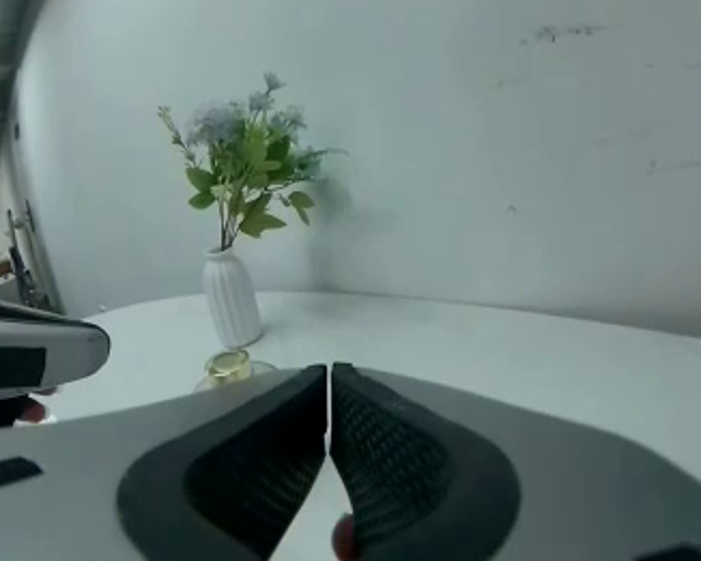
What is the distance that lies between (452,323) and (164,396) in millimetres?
334

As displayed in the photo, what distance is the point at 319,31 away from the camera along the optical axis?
355mm

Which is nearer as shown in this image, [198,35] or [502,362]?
[502,362]

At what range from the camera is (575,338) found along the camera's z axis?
0.305 meters

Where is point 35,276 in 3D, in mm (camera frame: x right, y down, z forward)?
(-3651, 160, 2907)

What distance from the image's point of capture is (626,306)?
1.025 feet

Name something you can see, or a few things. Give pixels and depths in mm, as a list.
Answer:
- container (231, 362): 209 mm

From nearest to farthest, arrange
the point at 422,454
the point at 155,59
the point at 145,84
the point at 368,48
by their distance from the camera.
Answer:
the point at 422,454
the point at 368,48
the point at 155,59
the point at 145,84

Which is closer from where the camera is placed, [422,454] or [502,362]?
[422,454]

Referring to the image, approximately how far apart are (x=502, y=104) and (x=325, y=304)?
0.348 m

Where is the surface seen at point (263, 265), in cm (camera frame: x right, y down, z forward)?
(-15.9, -2.4, 58.5)

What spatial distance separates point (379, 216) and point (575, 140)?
0.251 metres

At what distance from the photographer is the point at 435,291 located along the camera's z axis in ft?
1.410

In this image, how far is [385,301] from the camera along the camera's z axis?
0.455 m

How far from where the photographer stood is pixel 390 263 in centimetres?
44.8

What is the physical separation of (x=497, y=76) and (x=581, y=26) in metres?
0.104

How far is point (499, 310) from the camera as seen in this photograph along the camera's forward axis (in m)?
0.381

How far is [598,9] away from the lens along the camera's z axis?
0.206 m
